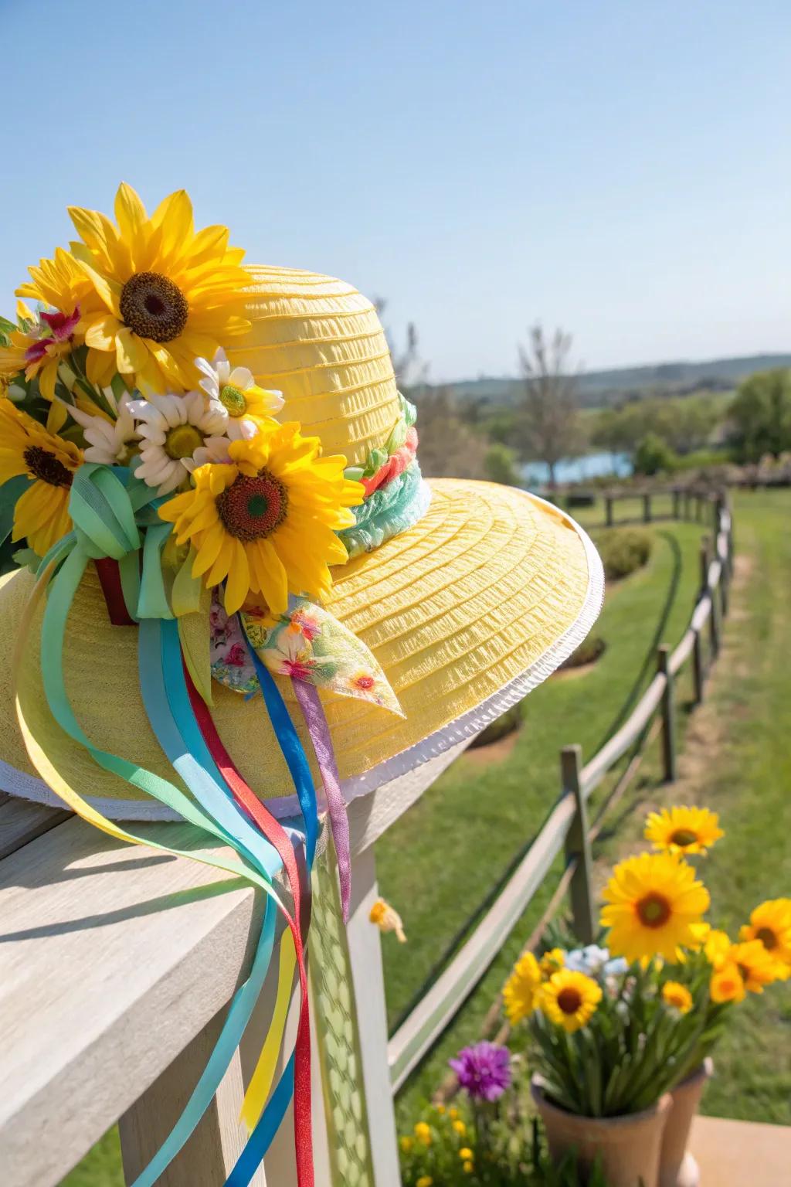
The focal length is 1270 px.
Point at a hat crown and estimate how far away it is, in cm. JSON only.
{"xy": [320, 358], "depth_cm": 82.2}
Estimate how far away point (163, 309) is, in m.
0.766
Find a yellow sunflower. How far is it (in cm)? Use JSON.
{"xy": [153, 290], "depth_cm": 76.2}
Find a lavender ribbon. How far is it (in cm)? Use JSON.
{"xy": [327, 780], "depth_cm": 75.7}
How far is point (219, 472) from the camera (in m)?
0.759
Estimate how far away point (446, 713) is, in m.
0.805
